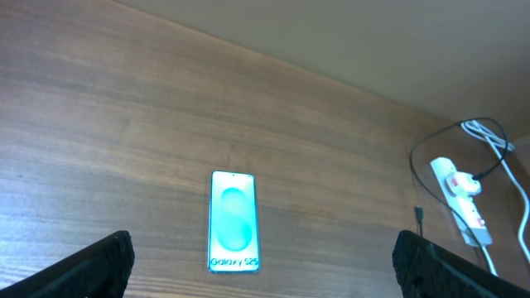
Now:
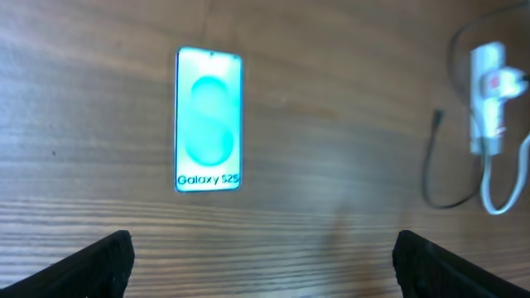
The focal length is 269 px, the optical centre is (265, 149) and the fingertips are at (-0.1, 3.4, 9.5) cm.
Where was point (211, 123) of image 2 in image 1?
[234, 219]
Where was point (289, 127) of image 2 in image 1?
[295, 222]
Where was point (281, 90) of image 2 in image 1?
[285, 196]
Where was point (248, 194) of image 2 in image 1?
[266, 277]
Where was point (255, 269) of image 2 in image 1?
out of view
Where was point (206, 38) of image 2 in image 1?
[230, 165]
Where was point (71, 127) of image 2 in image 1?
[141, 222]
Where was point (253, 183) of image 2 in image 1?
[271, 268]
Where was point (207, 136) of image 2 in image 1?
[232, 228]
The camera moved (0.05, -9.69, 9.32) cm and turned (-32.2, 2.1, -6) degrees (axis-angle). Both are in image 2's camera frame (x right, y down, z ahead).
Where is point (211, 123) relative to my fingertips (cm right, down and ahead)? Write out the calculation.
Same point in image 1: (234, 219)
Lens distortion: small
Corrected for the turn = (234, 219) rotated by (32.2, -2.1, 6) degrees = (224, 59)
Disparity in y = 59 − 123 = -64 px
Pixels from centre = 59 − 149 = -90 px
Depth = (focal length × move down − pixels from centre × move ahead) ÷ disparity = (269 × (-9.69) − (-90) × 9.32) ÷ (-64) = (-2606.61 − (-838.8)) ÷ (-64) = -1767.81 ÷ (-64) = 27.6 cm
Right of the camera = (x − centre x) × depth ÷ focal length = (211 − 265) × 27.6 ÷ 269 = -5.5 cm
Down from the camera = (y − centre y) × depth ÷ focal length = (123 − 149) × 27.6 ÷ 269 = -2.7 cm
Offset = (right, down, depth) − fingertips = (-5.5, -2.7, 27.6) − (-0.1, 3.4, 9.5) = (-5.4, -6.1, 18.1) cm
Would closing now pinch that exact spot? no
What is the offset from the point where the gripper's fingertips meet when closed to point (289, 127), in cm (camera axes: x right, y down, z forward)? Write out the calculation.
Same point in image 1: (295, 222)
Lens distortion: small
Corrected for the turn = (295, 222) rotated by (32.2, -2.1, 6) degrees = (285, 69)
Disparity in y = 69 − 127 = -58 px
Pixels from centre = 69 − 149 = -80 px
Depth = (focal length × move down − pixels from centre × move ahead) ÷ disparity = (269 × (-9.69) − (-80) × 9.32) ÷ (-58) = (-2606.61 − (-745.6)) ÷ (-58) = -1861.01 ÷ (-58) = 32.1 cm
Right of the camera = (x − centre x) × depth ÷ focal length = (289 − 265) × 32.1 ÷ 269 = 2.9 cm
Down from the camera = (y − centre y) × depth ÷ focal length = (127 − 149) × 32.1 ÷ 269 = -2.6 cm
Offset = (right, down, depth) − fingertips = (2.9, -2.6, 32.1) − (-0.1, 3.4, 9.5) = (3.0, -6.0, 22.6) cm
Would closing now pinch that exact spot? no
